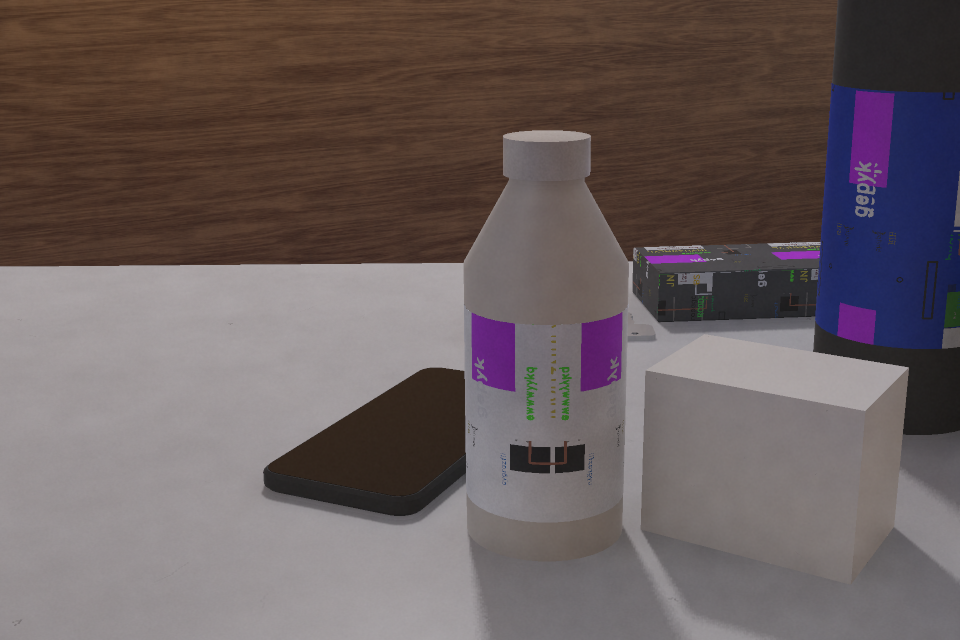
Tell me the distance from the viewpoint to the box located at (727, 281). Give it in m. Answer in JSON.
Answer: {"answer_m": 0.709}
Based on this photo, what's the distance between the block located at (773, 453) and point (565, 183), in m? Answer in JSON.
Answer: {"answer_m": 0.116}
What's the z-distance of the phone located at (384, 449) from the camera, in m? Answer in JSON.
Answer: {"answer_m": 0.506}
what's the real distance the box located at (727, 281) to the phone located at (384, 449)
Give it in m. Answer in JSON.
Answer: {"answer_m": 0.285}
